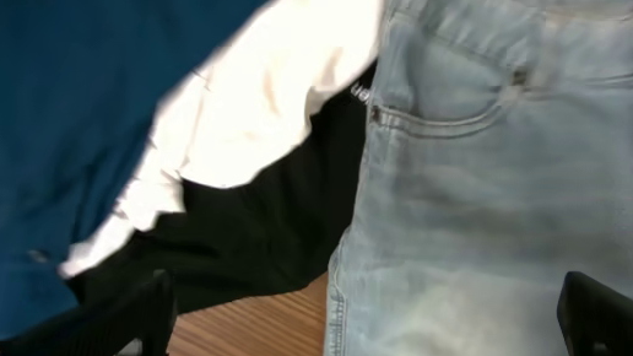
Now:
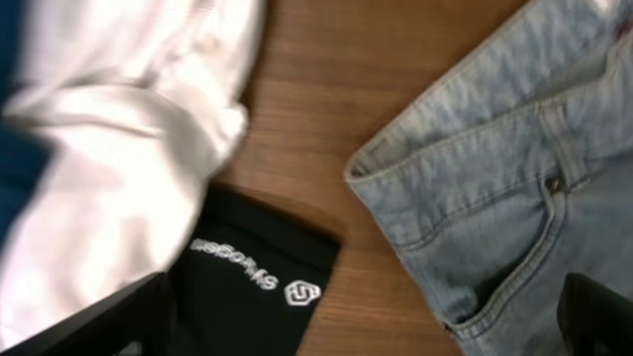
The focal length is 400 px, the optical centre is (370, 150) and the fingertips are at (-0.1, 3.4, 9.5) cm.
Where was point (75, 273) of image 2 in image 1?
[278, 71]
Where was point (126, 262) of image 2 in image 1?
[320, 75]
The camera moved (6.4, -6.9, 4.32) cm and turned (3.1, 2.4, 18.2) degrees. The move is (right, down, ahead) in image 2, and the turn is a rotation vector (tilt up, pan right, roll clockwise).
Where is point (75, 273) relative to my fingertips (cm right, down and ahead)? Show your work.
Match in image 1: (278, 71)
Lens distortion: small
Without the rotation = (278, 71) rotated by (-3.1, -2.4, -18.2) degrees = (244, 127)
Parallax in x = 244 − 75 = 169 px
Pixels from centre = 244 − 370 = -126 px
Depth = (focal length × move right − pixels from centre × move ahead) ÷ parallax = (400 × 6.4 − (-126) × 4.32) ÷ 169 = (2560 − (-544.32)) ÷ 169 = 3104.32 ÷ 169 = 18.4 cm
Right of the camera ≈ -13.8 cm
Down from the camera ≈ 5.7 cm
Offset = (right, down, depth) − fingertips = (-13.8, 5.7, 18.4) − (-0.1, 3.4, 9.5) = (-13.7, 2.3, 8.9) cm
If I closed now, would that point be between the fingertips? no
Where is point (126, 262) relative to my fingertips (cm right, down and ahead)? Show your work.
Match in image 1: (320, 75)
Lens distortion: small
Without the rotation = (320, 75) rotated by (-3.1, -2.4, -18.2) degrees = (286, 118)
Parallax in x = 286 − 126 = 160 px
Pixels from centre = 286 − 370 = -84 px
Depth = (focal length × move right − pixels from centre × move ahead) ÷ parallax = (400 × 6.4 − (-84) × 4.32) ÷ 160 = (2560 − (-362.88)) ÷ 160 = 2922.88 ÷ 160 = 18.3 cm
Right of the camera = (x − centre x) × depth ÷ focal length = (126 − 370) × 18.3 ÷ 400 = -11.2 cm
Down from the camera = (y − centre y) × depth ÷ focal length = (262 − 150) × 18.3 ÷ 400 = 5.1 cm
Offset = (right, down, depth) − fingertips = (-11.2, 5.1, 18.3) − (-0.1, 3.4, 9.5) = (-11.1, 1.7, 8.8) cm
If I closed now, would that point be between the fingertips? no
